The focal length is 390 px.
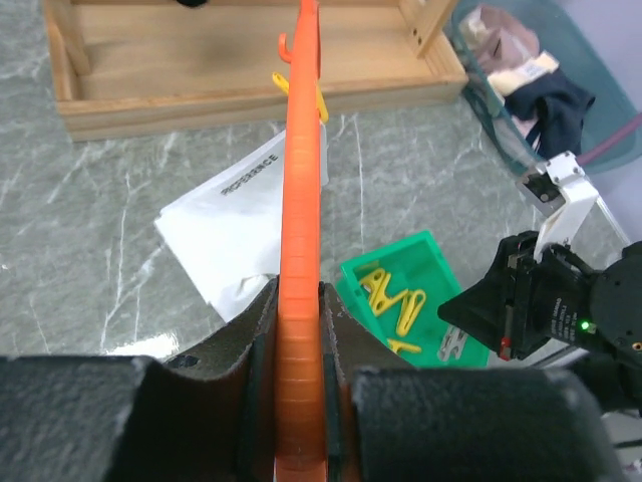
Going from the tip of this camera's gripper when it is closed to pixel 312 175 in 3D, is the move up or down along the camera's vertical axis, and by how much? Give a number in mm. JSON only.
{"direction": "up", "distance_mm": 40}

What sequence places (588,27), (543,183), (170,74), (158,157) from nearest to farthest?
1. (543,183)
2. (158,157)
3. (170,74)
4. (588,27)

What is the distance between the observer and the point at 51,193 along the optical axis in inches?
17.09

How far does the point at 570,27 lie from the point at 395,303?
0.614m

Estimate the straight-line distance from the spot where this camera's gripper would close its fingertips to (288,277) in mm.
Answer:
33

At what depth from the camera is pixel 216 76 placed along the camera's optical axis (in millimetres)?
548

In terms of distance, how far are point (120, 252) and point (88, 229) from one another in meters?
0.044

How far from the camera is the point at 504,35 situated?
63.2 cm

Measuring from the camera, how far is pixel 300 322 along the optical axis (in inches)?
4.37

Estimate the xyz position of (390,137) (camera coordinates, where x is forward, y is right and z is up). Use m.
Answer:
(0.597, 0.108, 0.162)

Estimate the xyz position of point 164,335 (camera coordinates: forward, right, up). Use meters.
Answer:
(0.410, -0.163, -0.097)

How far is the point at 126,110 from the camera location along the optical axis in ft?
1.458

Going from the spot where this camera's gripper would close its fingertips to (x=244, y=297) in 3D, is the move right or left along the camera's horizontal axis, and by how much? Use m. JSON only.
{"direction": "left", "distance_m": 0.080}

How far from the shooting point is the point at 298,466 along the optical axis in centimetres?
9.6

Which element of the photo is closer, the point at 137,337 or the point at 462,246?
the point at 137,337

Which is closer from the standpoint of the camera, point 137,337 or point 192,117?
point 137,337

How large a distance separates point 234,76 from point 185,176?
0.576 feet

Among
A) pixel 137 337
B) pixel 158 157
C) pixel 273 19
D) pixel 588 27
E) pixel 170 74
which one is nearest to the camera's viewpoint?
pixel 137 337

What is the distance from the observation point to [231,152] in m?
0.514

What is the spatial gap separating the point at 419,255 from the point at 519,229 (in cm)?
23.0

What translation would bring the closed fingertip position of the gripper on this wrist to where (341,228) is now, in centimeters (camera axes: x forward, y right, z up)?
(36.4, 3.5, 3.7)

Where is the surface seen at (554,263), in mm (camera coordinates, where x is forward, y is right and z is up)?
(296, 179, -15)

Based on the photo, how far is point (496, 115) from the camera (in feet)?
2.015

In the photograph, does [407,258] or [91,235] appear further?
[407,258]

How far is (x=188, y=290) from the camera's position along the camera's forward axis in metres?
0.434

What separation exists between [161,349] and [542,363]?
0.479 metres

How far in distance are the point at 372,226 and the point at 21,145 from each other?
431mm
